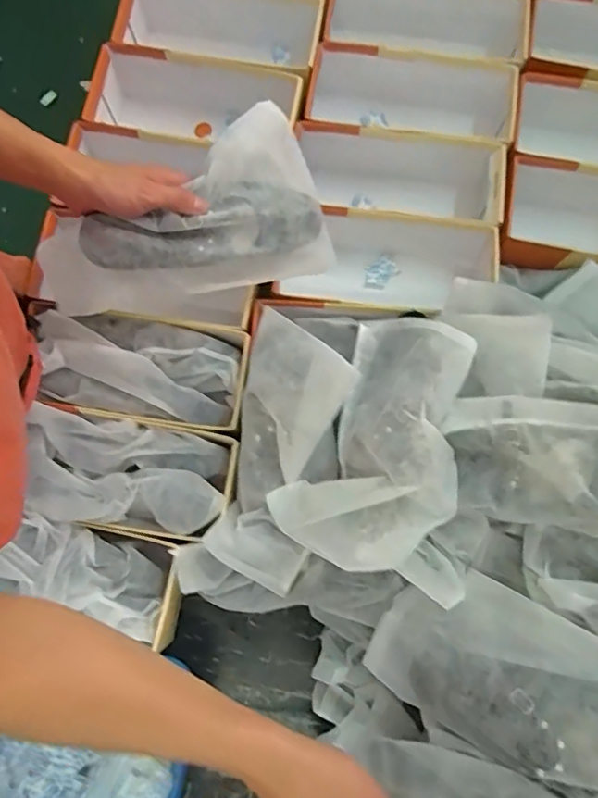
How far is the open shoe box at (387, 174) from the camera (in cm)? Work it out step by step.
Edges: (307, 164), (503, 186)
Real size across the line of sight ≈ 28.2 cm
Size in the image = √((503 − 307)² + (186 − 164)²) = 197 px
Focal length ≈ 530 px
Distance = focal length × real size / size in the image = 530 × 28.2 / 197 = 75.9 cm
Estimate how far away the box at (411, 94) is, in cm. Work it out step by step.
Edges: (311, 83), (515, 103)
Real size across the line of sight ≈ 29.8 cm
Size in the image = √((515 − 311)² + (103 − 83)²) = 205 px
Distance = focal length × real size / size in the image = 530 × 29.8 / 205 = 77.0 cm
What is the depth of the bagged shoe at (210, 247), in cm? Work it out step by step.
Edges: (38, 261), (313, 181)
Real size across the line of sight ≈ 30.9 cm
Size in the image = √((313 − 38)² + (261 − 181)²) = 286 px
Distance = focal length × real size / size in the image = 530 × 30.9 / 286 = 57.3 cm
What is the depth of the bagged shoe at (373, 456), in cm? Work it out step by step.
Edges: (459, 332), (330, 561)
Real size across the line of sight ≈ 26.4 cm
Size in the image = √((459 − 330)² + (561 − 332)²) = 263 px
Distance = focal length × real size / size in the image = 530 × 26.4 / 263 = 53.2 cm
